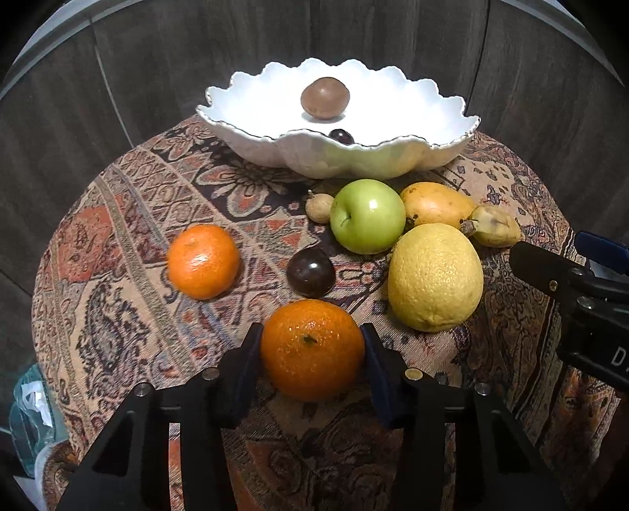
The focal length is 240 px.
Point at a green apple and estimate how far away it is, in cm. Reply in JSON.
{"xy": [368, 213], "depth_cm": 13.2}
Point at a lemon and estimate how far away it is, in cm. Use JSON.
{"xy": [435, 270], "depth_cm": 9.8}
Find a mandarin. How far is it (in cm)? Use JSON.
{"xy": [311, 343], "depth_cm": 8.7}
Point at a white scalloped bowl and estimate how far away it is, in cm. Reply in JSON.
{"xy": [403, 126], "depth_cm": 24.5}
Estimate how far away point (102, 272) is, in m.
0.150
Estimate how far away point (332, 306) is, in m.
0.105
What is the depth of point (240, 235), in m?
0.170
